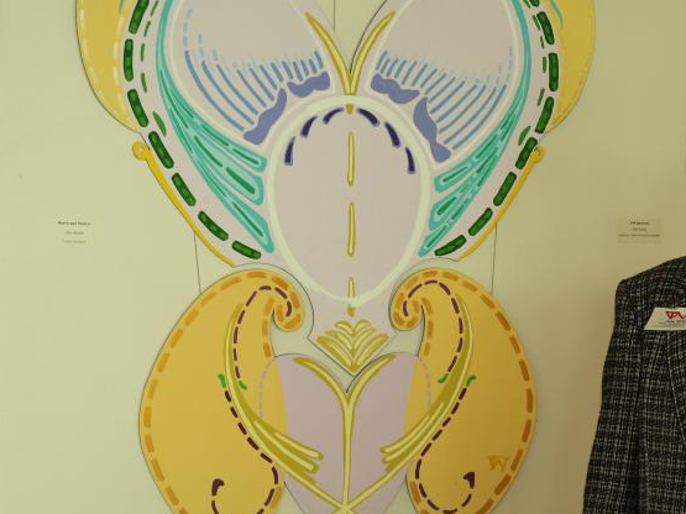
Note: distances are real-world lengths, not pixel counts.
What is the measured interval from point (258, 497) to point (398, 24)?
3.53ft

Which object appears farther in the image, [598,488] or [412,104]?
[412,104]

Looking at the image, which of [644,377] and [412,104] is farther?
[412,104]

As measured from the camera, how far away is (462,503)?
2455 mm

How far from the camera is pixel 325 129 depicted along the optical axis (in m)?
2.37

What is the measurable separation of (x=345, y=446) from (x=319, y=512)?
0.49ft

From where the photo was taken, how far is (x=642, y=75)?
8.52 ft

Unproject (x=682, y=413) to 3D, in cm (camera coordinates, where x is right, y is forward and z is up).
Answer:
(63, 196, -29)

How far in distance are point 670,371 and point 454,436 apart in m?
0.61

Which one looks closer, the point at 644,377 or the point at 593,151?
the point at 644,377

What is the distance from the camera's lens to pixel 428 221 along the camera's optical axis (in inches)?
95.8

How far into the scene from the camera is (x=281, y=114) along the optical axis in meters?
2.35

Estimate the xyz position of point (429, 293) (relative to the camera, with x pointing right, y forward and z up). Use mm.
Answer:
(195, 2429, -82)

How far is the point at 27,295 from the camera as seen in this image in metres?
2.21

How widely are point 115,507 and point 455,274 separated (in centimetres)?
88

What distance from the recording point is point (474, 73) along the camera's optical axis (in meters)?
2.47

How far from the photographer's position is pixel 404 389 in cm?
241

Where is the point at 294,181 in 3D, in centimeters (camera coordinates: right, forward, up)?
(-10, 236, 16)

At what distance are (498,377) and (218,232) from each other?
72cm

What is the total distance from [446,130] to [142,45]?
2.24 ft

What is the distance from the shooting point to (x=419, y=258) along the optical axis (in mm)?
2432
